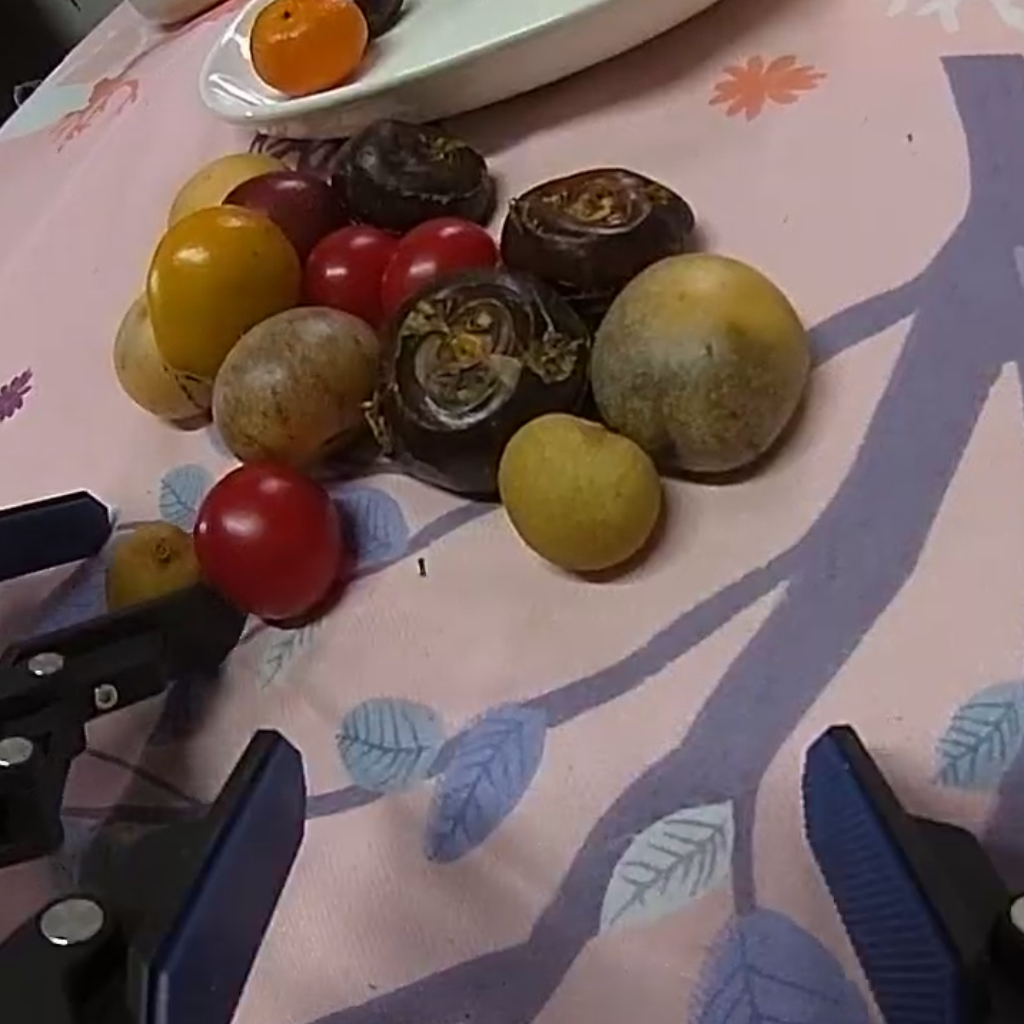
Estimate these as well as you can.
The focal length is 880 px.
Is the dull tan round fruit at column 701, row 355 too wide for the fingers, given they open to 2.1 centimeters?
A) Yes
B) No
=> A)
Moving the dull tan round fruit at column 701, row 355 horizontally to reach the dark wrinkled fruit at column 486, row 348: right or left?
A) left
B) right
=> A)
